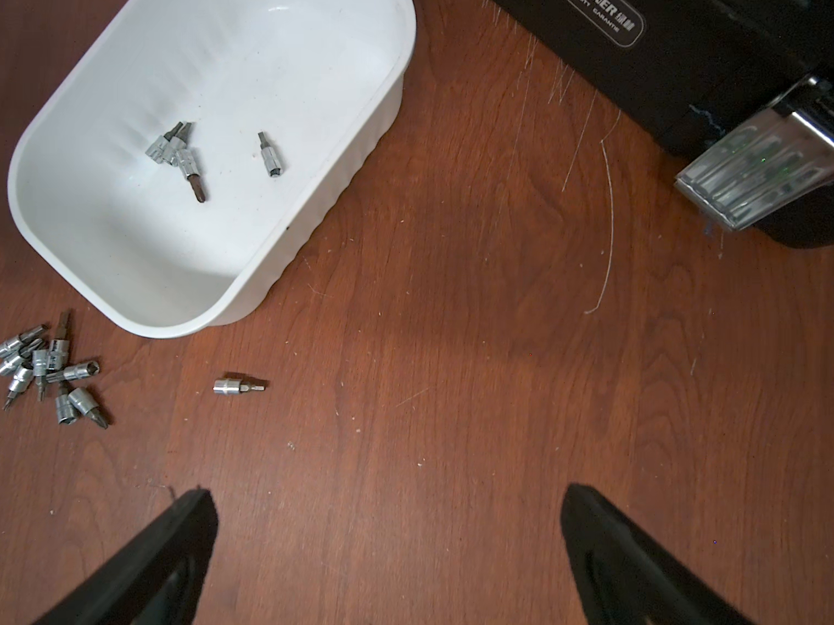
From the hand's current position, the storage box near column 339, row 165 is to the left.
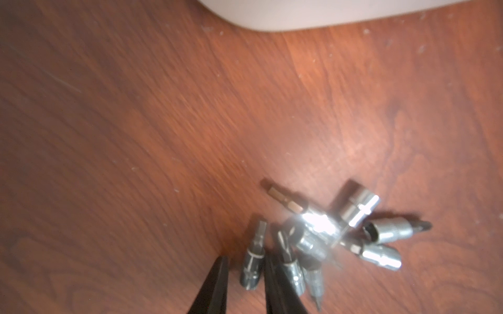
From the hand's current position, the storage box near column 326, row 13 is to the right.
